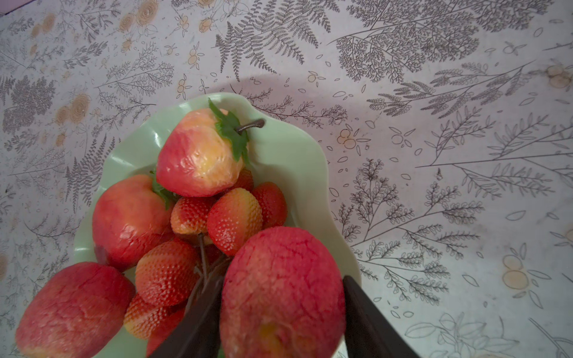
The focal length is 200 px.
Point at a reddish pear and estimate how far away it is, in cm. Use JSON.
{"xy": [127, 220], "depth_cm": 14.3}
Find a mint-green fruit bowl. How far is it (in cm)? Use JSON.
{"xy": [279, 145], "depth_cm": 13.9}
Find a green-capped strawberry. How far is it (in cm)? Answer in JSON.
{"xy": [195, 158], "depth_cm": 11.6}
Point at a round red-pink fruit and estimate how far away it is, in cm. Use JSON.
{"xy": [71, 309], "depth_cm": 12.2}
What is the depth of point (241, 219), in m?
0.124
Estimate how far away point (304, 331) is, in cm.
6.6
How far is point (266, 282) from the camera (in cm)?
7.0
